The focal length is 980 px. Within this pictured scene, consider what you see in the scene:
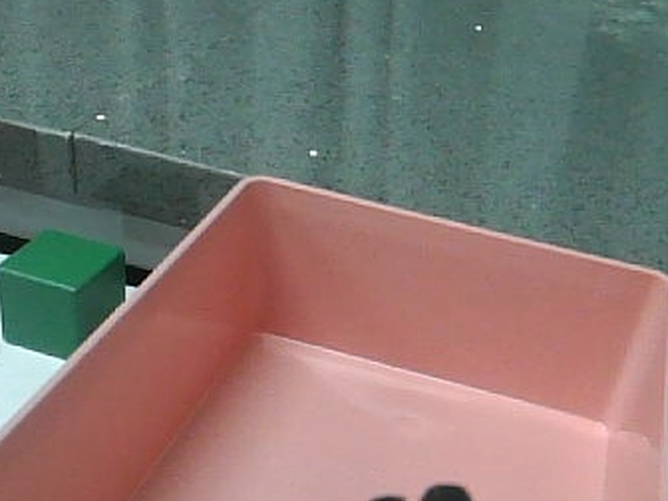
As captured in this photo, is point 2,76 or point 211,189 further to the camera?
point 2,76

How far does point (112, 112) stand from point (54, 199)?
0.063m

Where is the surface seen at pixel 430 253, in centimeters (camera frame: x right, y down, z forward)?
(5.2, 0.2, 52.6)

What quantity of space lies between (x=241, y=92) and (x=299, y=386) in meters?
0.219

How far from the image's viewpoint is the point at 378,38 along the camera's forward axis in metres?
0.794

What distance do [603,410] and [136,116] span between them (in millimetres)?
328

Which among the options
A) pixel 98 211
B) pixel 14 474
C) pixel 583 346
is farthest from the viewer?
pixel 98 211

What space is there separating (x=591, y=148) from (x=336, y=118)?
0.567 ft

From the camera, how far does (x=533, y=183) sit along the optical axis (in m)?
0.596

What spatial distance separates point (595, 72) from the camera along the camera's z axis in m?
0.790

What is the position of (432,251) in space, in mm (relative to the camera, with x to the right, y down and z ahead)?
(53, 0, 525)

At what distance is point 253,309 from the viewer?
56.9cm

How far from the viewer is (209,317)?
0.512 metres

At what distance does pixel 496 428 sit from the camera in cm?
53.0

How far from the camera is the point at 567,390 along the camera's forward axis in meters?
0.541

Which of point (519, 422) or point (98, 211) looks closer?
point (519, 422)

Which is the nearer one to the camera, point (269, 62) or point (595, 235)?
point (595, 235)

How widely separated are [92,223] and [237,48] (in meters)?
0.194

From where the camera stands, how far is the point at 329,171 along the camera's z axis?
1.897ft

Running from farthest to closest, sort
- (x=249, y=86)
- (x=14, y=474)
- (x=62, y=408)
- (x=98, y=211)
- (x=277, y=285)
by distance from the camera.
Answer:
(x=249, y=86)
(x=98, y=211)
(x=277, y=285)
(x=62, y=408)
(x=14, y=474)

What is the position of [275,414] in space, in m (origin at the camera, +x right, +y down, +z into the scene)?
(-0.031, 0.088, 0.524)

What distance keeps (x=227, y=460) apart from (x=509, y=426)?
156 millimetres

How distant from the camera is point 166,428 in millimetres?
486
